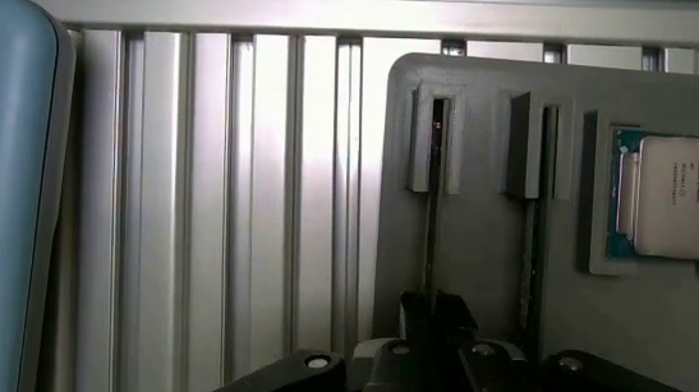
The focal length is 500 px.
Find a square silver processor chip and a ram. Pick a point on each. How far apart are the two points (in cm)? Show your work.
Square silver processor chip: at (683, 197), depth ~ 17.3 cm
Ram: at (433, 194), depth ~ 17.2 cm
Gap across the image ~ 8.7 cm
Depth gap = 17.3 - 17.2 = 0.1 cm
Total distance = sqrt(gap across the image**2 + depth gap**2) = sqrt(8.7**2 + 0.1**2) = 8.7 cm
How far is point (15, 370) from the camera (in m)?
0.145
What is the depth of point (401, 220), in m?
0.183
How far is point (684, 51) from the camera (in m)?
0.198
